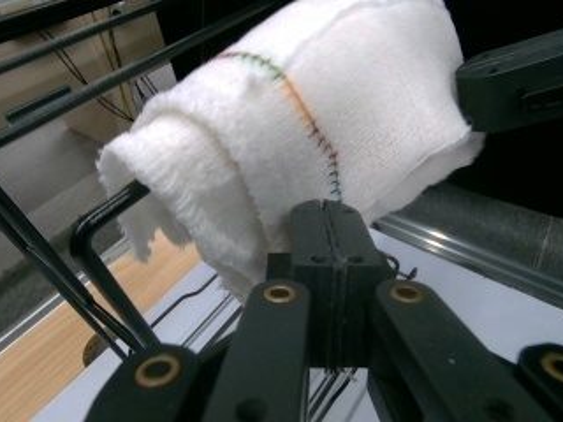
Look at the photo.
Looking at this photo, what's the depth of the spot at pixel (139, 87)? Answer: 148.5 centimetres
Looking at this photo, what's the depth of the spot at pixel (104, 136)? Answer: 164.6 centimetres
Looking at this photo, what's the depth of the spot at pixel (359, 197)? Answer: 12.9 centimetres
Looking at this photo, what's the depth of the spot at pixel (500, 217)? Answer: 124.3 centimetres
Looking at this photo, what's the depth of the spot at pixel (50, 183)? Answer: 153.7 centimetres
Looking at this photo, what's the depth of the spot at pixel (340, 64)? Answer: 11.8 centimetres
